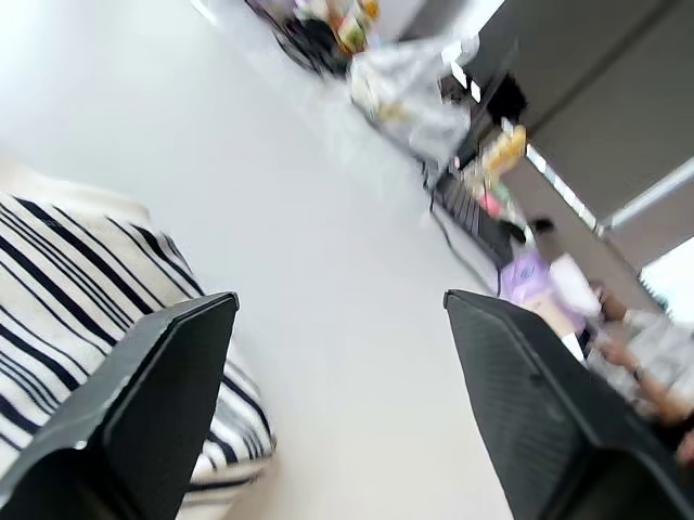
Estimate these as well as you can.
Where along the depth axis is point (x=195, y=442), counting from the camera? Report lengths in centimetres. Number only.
7.7
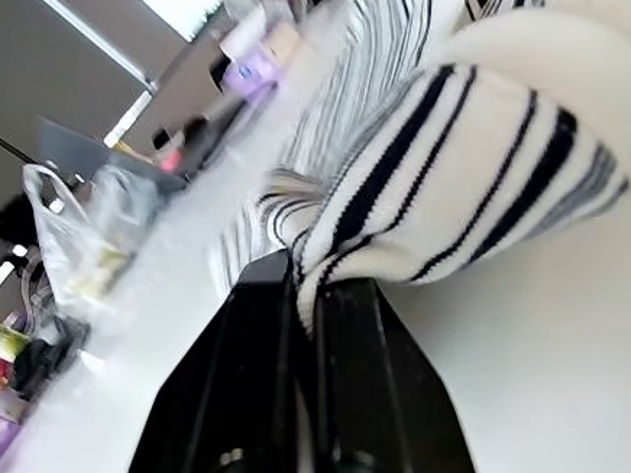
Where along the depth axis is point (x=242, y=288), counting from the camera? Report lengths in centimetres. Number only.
7.4
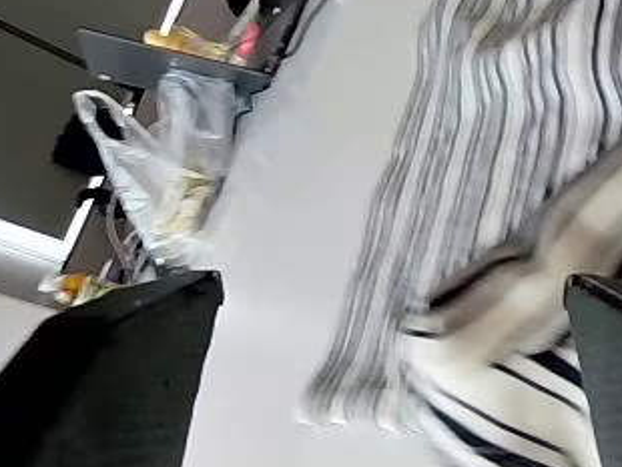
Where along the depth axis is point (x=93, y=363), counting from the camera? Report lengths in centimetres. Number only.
6.9
